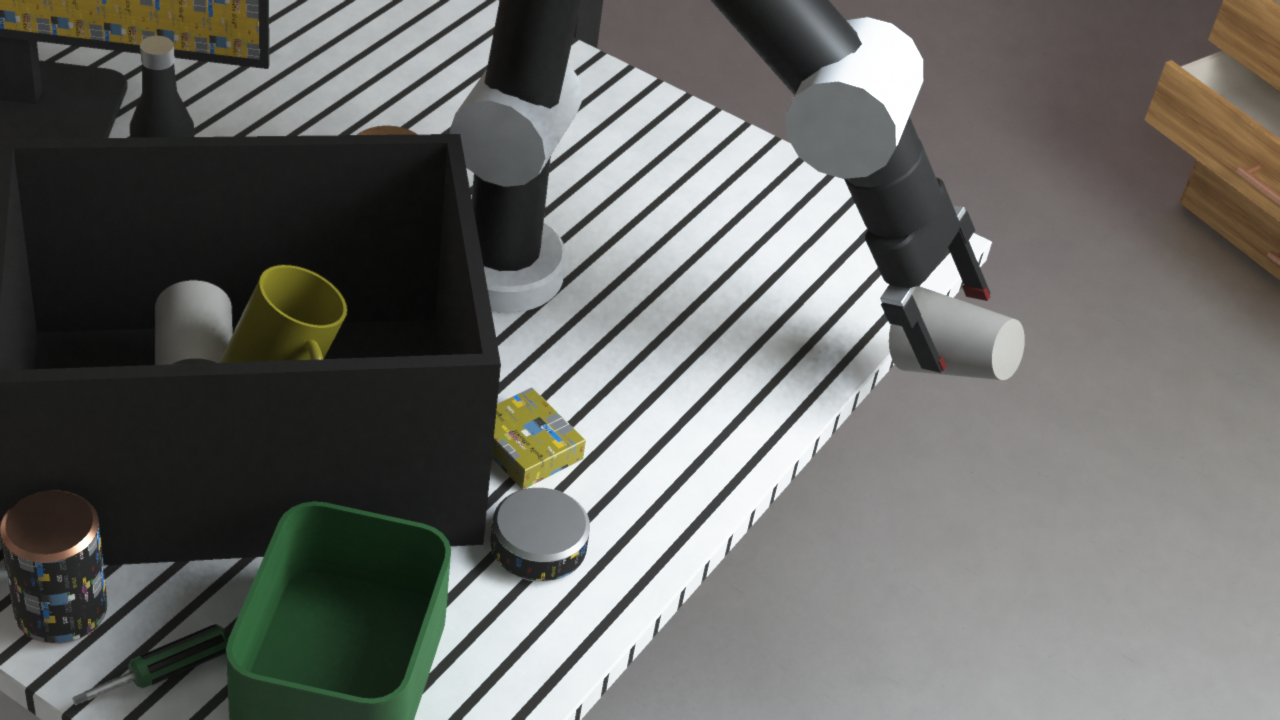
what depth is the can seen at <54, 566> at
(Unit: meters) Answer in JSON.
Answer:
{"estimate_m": 1.51}
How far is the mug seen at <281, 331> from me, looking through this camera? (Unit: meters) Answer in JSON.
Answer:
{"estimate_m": 1.62}
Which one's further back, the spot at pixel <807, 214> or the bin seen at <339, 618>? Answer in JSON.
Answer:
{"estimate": "spot at pixel <807, 214>"}
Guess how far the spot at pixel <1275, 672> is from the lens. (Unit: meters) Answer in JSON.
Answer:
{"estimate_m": 2.51}
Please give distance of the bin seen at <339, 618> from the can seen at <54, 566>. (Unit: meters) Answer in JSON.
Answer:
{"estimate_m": 0.24}
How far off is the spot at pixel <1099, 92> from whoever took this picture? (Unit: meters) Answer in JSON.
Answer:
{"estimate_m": 3.43}
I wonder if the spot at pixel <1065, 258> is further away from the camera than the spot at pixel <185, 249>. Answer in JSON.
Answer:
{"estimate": true}
